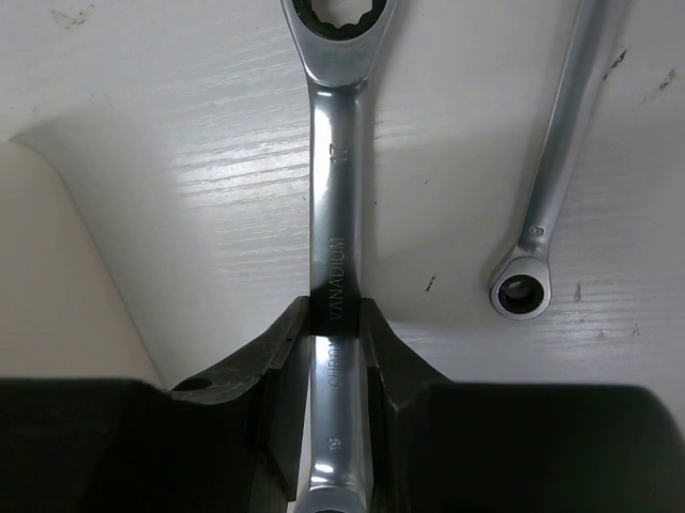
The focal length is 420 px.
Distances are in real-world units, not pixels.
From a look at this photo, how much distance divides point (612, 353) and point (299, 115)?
129 mm

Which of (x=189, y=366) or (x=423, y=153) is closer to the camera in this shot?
(x=423, y=153)

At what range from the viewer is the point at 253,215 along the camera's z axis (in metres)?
0.148

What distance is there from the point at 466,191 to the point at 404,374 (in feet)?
0.232

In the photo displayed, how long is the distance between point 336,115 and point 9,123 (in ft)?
0.420

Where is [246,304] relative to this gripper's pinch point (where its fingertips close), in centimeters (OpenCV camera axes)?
(-3.4, 0.0, 1.1)

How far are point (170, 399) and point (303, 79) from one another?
0.373 ft

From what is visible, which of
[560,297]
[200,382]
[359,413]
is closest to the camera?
[200,382]

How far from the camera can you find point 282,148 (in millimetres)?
138

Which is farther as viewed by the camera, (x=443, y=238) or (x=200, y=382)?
(x=443, y=238)

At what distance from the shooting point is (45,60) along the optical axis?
0.476ft

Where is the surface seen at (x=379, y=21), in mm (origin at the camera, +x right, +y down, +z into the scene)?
(8, -64, 115)

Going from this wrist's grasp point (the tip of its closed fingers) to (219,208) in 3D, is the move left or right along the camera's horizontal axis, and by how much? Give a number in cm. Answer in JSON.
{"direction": "left", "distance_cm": 4.1}

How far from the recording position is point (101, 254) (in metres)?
0.168

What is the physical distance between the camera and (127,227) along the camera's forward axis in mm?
160

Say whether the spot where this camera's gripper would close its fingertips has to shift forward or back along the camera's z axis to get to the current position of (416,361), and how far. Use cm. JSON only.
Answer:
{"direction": "back", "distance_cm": 6.1}

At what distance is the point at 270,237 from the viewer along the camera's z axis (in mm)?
149

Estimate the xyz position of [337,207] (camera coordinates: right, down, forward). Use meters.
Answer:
(-0.005, -0.014, 0.133)

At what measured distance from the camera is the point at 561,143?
118 mm

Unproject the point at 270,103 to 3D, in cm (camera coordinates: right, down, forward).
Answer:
(-2.6, -4.8, 13.4)

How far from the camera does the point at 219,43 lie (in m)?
0.131

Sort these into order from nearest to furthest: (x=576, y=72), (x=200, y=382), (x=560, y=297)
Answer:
(x=200, y=382), (x=576, y=72), (x=560, y=297)

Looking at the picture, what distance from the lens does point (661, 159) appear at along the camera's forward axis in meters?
0.117

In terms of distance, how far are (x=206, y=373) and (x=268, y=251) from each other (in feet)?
0.246

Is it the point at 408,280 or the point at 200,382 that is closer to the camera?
the point at 200,382

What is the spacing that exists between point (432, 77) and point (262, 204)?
0.069 metres

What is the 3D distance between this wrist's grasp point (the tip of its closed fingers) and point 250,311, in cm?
3.5
